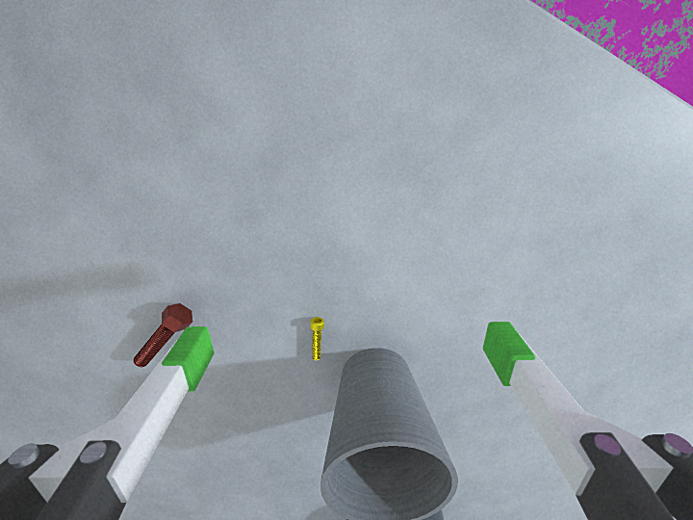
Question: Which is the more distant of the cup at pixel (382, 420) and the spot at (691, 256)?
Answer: The spot at (691, 256).

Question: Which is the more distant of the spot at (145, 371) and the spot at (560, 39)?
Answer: The spot at (145, 371).

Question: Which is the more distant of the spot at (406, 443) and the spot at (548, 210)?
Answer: The spot at (548, 210).

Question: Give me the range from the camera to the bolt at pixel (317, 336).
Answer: Approximately 0.210 m.

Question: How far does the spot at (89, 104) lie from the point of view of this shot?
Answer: Approximately 0.159 m.

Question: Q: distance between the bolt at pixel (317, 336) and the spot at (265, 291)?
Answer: Approximately 0.045 m.

